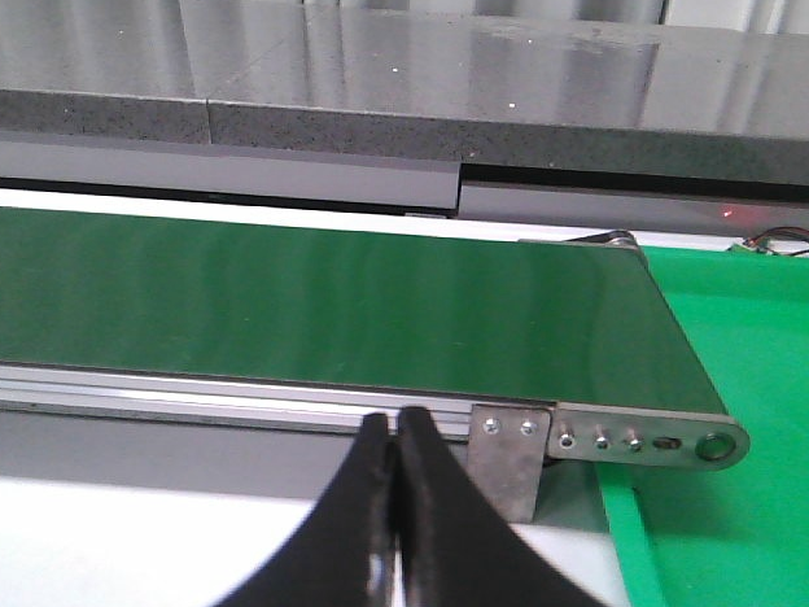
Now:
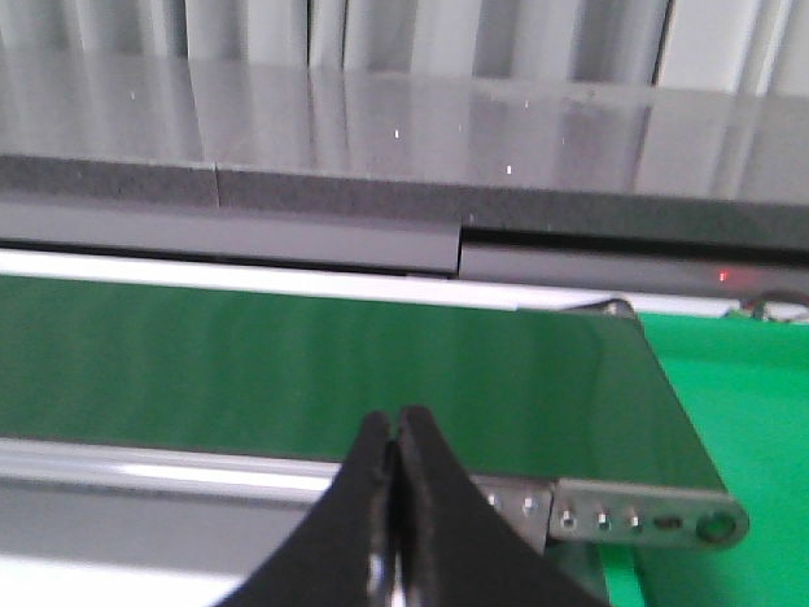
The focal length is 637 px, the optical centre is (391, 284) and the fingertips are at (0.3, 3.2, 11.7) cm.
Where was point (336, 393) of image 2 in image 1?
[335, 322]
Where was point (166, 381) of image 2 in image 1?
[164, 311]
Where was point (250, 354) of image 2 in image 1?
[248, 286]
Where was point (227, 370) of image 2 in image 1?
[225, 300]
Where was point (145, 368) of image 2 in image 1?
[142, 298]
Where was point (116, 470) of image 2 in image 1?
[115, 393]
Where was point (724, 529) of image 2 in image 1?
[724, 449]
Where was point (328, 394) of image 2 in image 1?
[328, 323]
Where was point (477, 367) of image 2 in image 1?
[477, 297]
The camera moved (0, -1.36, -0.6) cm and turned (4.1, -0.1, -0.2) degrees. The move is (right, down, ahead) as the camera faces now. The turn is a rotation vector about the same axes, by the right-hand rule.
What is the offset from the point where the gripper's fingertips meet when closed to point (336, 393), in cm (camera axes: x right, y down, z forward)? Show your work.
Match in image 1: (335, 322)
Lens distortion: small
Corrected for the turn = (335, 322) rotated by (-4.1, 0.1, 0.2) degrees = (336, 368)
Shift in y = 368 − 393 = -25 px
Pixels from centre = 368 − 284 = 84 px
Depth = (focal length × move down − pixels from centre × move ahead) / shift = (637 × (-1.36) − 84 × (-0.6)) / (-25) = (-866.32 − (-50.4)) / (-25) = -815.92 / (-25) = 32.6 cm
Right of the camera = (x − centre x) × depth / focal length = (336 − 391) × 32.6 / 637 = -2.8 cm
Down from the camera = (y − centre y) × depth / focal length = (393 − 284) × 32.6 / 637 = 5.6 cm
Offset = (right, down, depth) − fingertips = (-2.8, 5.6, 32.6) − (0.3, 3.2, 11.7) = (-3.1, 2.4, 20.9) cm
Is that point where the fingertips would close? no
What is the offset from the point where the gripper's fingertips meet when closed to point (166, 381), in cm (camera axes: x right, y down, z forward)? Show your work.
Match in image 1: (164, 311)
Lens distortion: small
Corrected for the turn = (164, 311) rotated by (-4.1, 0.1, 0.2) degrees = (164, 356)
Shift in y = 356 − 381 = -25 px
Pixels from centre = 356 − 284 = 72 px
Depth = (focal length × move down − pixels from centre × move ahead) / shift = (637 × (-1.36) − 72 × (-0.6)) / (-25) = (-866.32 − (-43.2)) / (-25) = -823.12 / (-25) = 32.9 cm
Right of the camera = (x − centre x) × depth / focal length = (166 − 391) × 32.9 / 637 = -11.6 cm
Down from the camera = (y − centre y) × depth / focal length = (381 − 284) × 32.9 / 637 = 5.0 cm
Offset = (right, down, depth) − fingertips = (-11.6, 5.0, 32.9) − (0.3, 3.2, 11.7) = (-11.9, 1.8, 21.2) cm
Is that point where the fingertips would close? no
